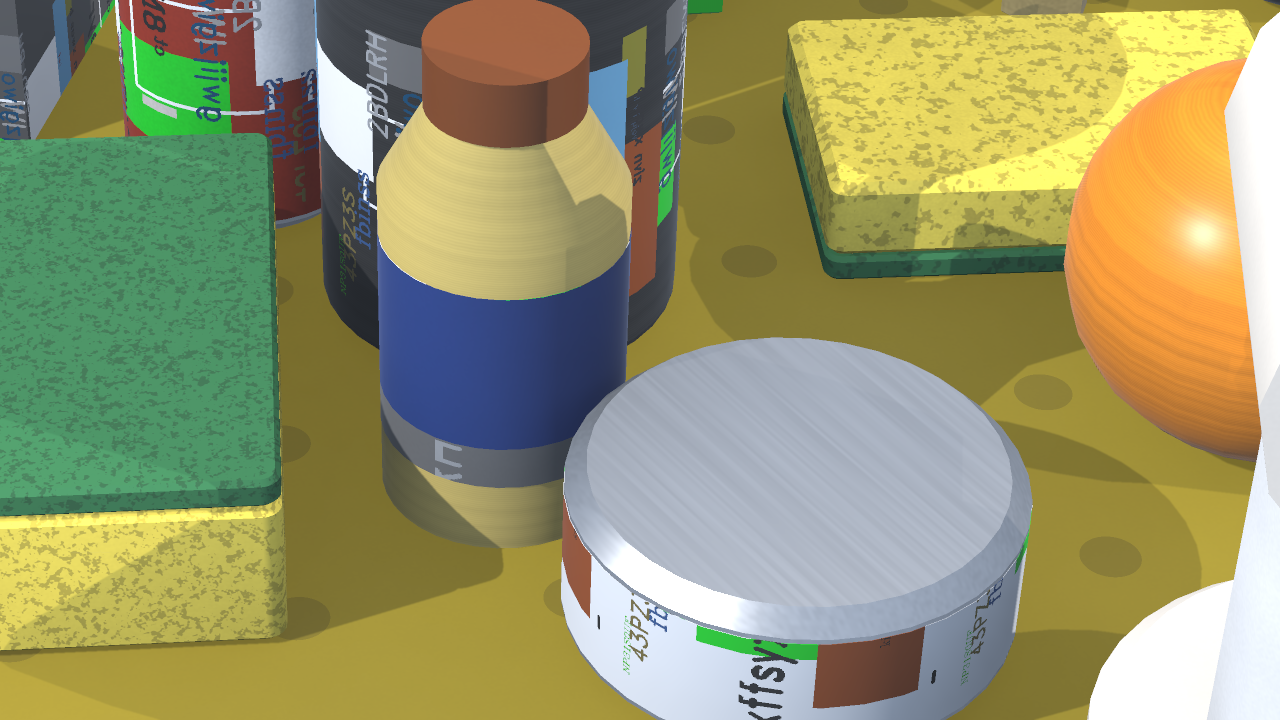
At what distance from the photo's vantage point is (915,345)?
2.184ft

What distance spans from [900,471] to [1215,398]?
2.70 inches

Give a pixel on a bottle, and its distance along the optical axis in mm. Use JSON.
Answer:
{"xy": [498, 274], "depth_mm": 571}

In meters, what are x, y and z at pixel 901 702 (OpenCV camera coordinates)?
(0.046, 0.060, 0.560)

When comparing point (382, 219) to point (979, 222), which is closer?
point (382, 219)

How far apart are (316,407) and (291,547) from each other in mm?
43

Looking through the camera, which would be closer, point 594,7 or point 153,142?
point 594,7

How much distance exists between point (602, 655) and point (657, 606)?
2.4cm

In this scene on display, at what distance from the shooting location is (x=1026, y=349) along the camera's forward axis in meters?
0.666

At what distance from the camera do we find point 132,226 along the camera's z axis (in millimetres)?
623

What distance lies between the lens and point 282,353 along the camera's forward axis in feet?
2.153

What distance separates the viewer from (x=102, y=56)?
2.444ft

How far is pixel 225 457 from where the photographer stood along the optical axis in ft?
1.863

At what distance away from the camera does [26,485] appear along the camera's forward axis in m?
0.560

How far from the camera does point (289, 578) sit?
1.971 ft

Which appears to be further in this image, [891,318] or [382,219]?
[891,318]

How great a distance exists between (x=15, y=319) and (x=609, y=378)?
0.367 feet

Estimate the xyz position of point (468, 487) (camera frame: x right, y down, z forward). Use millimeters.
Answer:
(-32, 24, 602)
